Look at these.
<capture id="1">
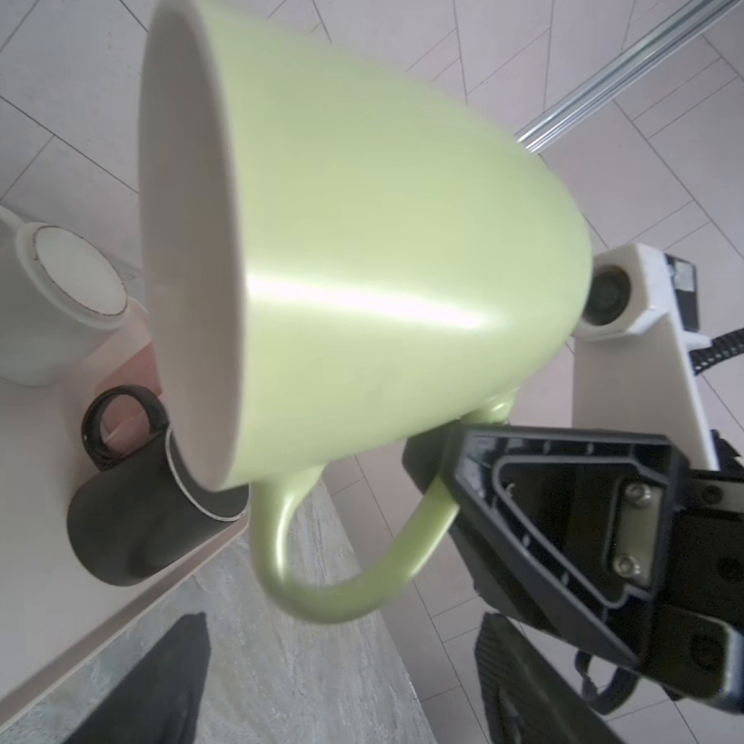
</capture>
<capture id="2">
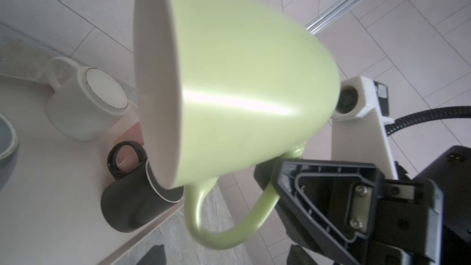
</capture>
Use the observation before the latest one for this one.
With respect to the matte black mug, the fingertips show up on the right side of the frame.
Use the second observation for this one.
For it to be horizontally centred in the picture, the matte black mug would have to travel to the right.
